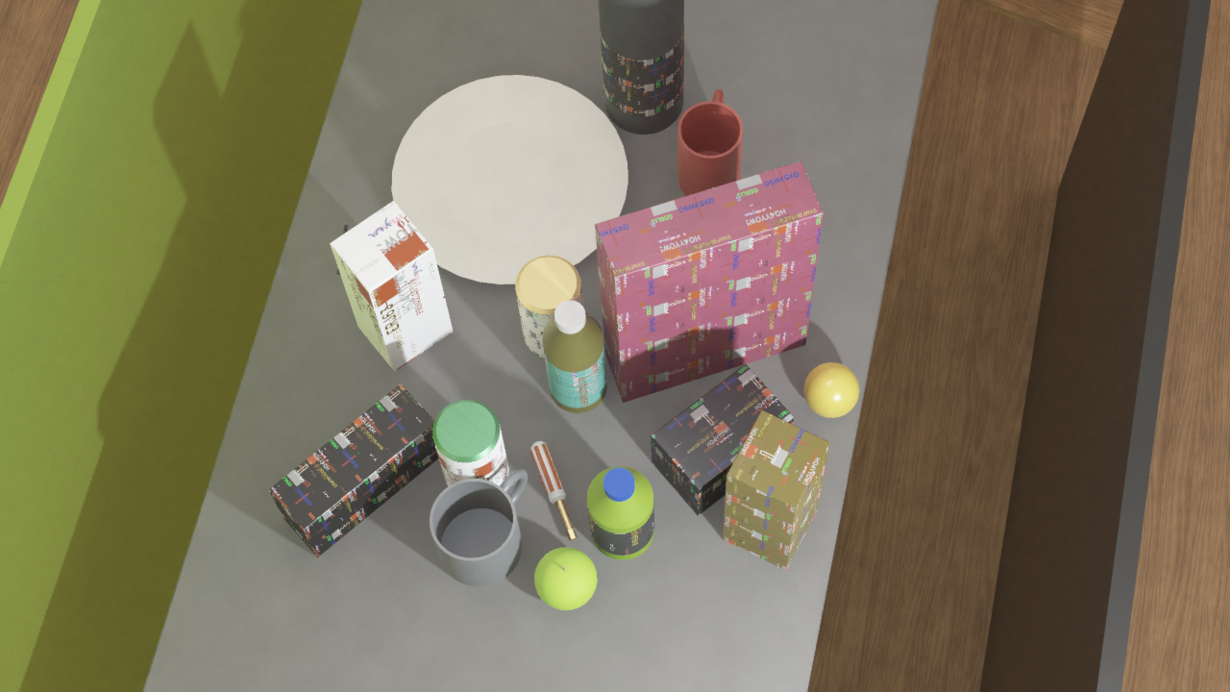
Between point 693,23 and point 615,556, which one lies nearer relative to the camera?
point 615,556

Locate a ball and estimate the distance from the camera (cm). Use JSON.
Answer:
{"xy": [831, 389], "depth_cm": 212.5}

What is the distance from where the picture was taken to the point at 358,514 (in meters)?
2.120

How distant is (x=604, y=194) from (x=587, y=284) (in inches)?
4.08

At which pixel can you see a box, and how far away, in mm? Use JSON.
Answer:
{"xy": [708, 280], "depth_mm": 1980}

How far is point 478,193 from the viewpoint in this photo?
89.95 inches

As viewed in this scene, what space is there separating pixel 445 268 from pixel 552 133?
0.203 meters

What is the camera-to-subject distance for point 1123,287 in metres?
2.096

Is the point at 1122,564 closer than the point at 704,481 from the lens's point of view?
Yes

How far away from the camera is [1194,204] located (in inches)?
123.05

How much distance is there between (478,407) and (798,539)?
342 mm

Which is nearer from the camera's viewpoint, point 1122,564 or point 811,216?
point 1122,564

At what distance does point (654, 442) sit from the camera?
2.091m

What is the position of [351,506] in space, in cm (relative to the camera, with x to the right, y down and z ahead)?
(-26.2, 15.9, 208.9)

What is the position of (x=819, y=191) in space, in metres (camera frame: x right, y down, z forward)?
(0.222, -0.167, 2.278)

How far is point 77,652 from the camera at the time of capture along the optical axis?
230.3 centimetres

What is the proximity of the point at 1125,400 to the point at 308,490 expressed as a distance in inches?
30.96

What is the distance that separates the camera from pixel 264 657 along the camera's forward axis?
82.11 inches

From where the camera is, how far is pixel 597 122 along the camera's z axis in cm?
230.6
